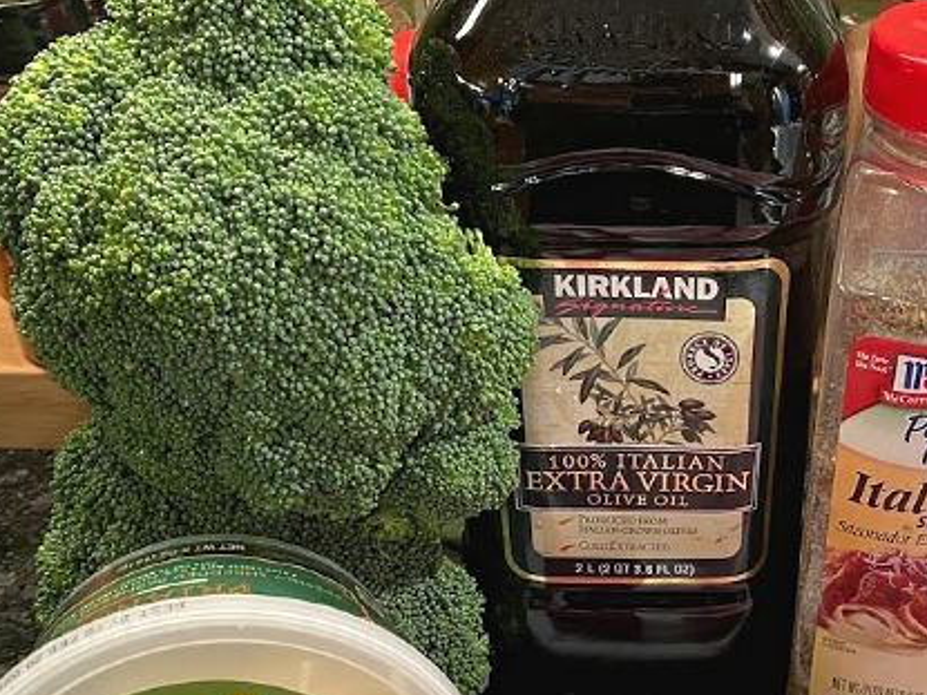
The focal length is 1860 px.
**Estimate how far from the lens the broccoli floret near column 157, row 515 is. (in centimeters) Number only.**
46.3

